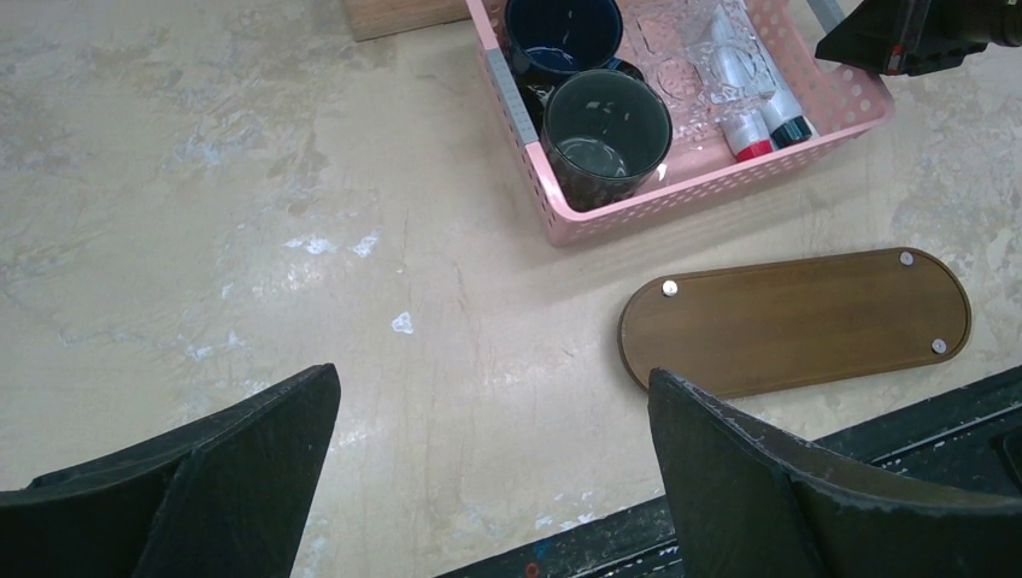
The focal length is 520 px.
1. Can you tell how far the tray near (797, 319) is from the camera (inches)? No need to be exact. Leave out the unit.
16
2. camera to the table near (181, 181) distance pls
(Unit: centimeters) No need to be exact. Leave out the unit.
41
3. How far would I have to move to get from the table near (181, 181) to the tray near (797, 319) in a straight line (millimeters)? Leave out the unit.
500
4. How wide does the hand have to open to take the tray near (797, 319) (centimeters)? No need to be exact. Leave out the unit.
10
